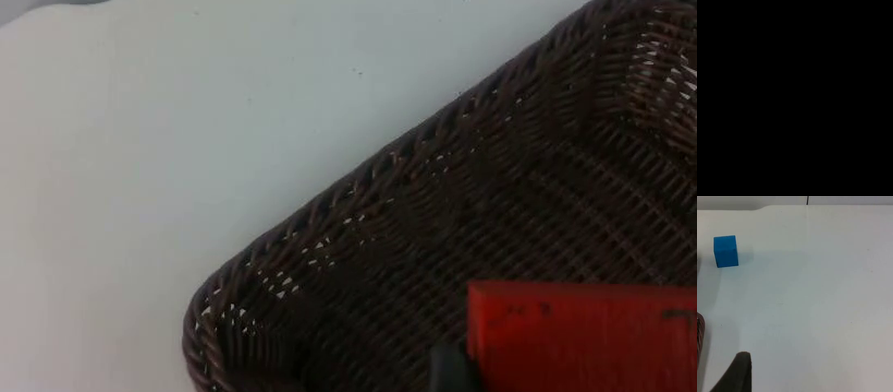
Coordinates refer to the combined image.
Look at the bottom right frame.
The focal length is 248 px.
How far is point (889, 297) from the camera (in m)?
0.497
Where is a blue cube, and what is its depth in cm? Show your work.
Position in the image: (726, 251)
Edge pixels: (723, 236), (727, 266)
Size in the image = √((727 − 723)² + (266 − 236)²) = 30 px
Physical size ≈ 6.8 cm
Distance = focal length × physical size ÷ size in the image = 248 × 6.8 ÷ 30 = 56.2 cm
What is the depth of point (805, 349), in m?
0.428
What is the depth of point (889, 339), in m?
0.435
